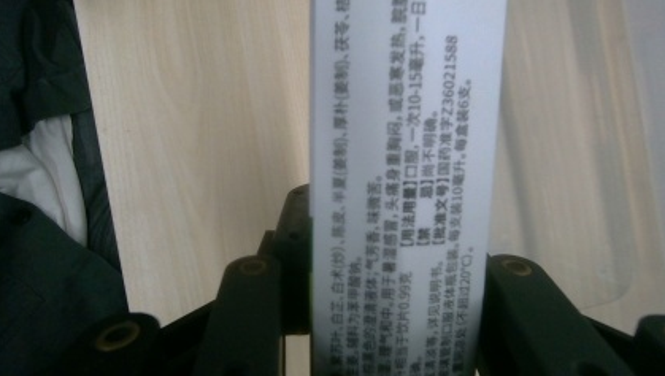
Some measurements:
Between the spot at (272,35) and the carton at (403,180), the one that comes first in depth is the carton at (403,180).
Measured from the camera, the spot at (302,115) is 0.259 m away.
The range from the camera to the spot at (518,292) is 0.065 m.
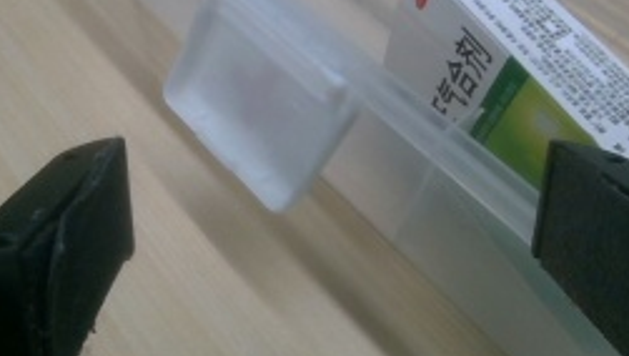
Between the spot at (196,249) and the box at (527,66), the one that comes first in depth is the box at (527,66).
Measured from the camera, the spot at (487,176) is 0.146 m away.
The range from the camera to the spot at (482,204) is 0.159 m.
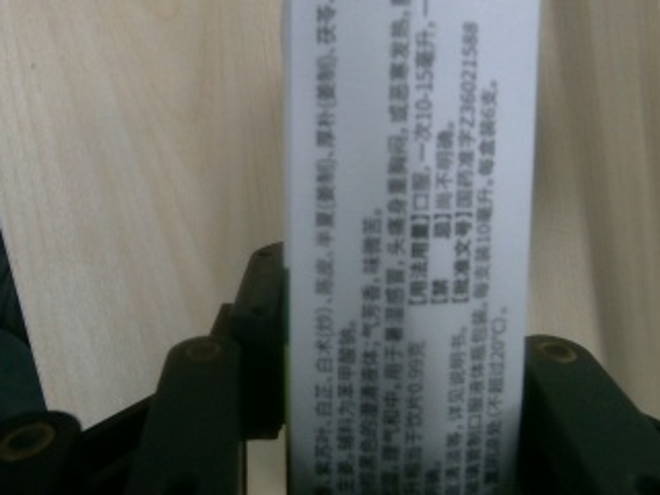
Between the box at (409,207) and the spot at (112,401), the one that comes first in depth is the box at (409,207).
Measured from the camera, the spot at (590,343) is 0.158 m away.
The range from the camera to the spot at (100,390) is 0.145 m.
